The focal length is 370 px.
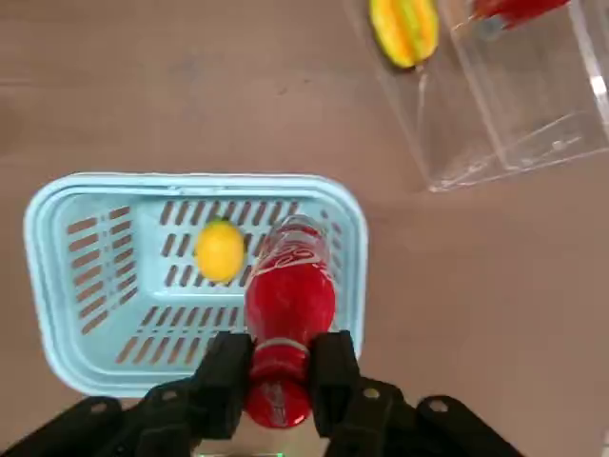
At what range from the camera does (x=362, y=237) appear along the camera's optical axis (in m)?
0.355

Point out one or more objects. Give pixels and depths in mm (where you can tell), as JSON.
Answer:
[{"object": "blue basket", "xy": [57, 223], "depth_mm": 355}, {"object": "red drink bottle", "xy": [287, 314]}, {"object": "yellow fruit", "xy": [219, 251], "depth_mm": 478}]

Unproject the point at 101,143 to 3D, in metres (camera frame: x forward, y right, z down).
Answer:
(0.494, -0.278, -0.121)

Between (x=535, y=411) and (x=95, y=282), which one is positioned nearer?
(x=95, y=282)

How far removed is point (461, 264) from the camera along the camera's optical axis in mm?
558

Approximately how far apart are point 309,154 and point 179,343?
299mm

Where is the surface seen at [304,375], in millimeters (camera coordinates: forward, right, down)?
(122, -1, 48)

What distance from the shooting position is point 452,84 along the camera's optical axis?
1.622 ft

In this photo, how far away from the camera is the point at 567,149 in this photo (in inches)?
20.47

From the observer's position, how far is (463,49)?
19.06 inches

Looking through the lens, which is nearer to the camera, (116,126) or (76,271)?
(76,271)

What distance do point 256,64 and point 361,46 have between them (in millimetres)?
139

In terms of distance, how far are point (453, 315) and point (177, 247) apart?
1.426 ft

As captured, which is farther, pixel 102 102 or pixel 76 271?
pixel 102 102

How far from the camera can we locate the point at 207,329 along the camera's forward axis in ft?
1.567

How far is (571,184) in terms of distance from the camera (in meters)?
0.534

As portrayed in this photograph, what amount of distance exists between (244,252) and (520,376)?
1.647 feet

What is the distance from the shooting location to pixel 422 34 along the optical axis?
1.398 ft
